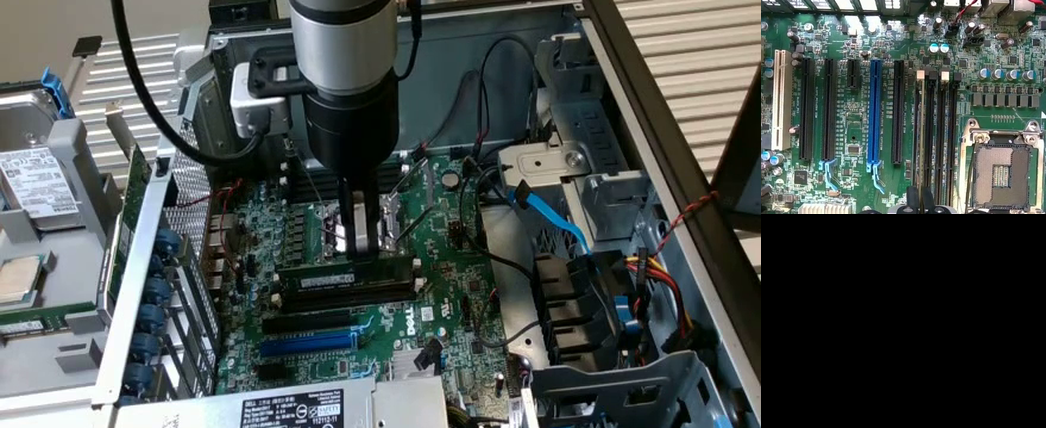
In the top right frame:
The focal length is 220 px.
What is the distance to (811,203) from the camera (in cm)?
19.5

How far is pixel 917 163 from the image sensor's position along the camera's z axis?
0.20 meters

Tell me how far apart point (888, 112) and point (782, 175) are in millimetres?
114

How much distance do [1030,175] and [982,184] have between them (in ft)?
0.15

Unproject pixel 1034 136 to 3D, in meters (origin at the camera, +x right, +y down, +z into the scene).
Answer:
(0.117, 0.027, 0.193)

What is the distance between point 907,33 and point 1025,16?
0.10m

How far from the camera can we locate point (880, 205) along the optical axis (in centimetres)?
19.7

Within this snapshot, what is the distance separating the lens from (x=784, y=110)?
7.31 inches

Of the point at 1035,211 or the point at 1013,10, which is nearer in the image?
the point at 1013,10

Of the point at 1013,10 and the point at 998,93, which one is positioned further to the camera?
the point at 998,93

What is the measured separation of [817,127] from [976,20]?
17.6cm

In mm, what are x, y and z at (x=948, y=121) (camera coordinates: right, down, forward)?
(41, 14, 198)

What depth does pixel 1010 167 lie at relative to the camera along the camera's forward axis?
0.20 metres

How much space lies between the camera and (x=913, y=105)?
19.9 centimetres

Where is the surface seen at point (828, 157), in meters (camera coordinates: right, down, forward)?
(-0.067, 0.045, 0.192)

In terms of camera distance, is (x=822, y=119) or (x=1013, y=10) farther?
(x=822, y=119)

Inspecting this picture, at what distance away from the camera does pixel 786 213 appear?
196 millimetres

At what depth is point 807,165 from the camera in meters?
0.20

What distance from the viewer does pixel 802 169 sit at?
0.20m

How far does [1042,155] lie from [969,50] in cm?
11.8

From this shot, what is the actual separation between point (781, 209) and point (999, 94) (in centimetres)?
22.5
